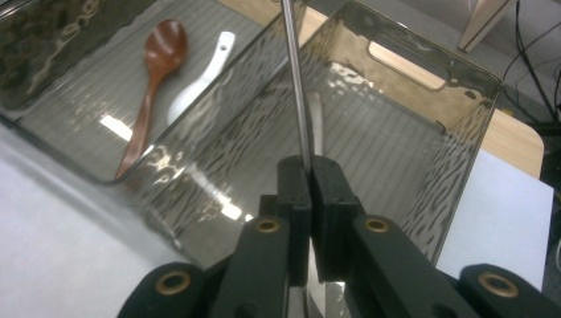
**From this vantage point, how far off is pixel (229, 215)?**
23.7 centimetres, roughly.

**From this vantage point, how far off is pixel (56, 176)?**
23.3 centimetres, roughly.

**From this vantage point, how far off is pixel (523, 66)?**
140.7 centimetres, roughly.

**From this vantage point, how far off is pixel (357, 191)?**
26.3 centimetres, roughly.

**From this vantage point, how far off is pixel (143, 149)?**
24.7 centimetres, roughly.

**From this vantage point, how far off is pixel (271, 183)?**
25.4 centimetres, roughly.

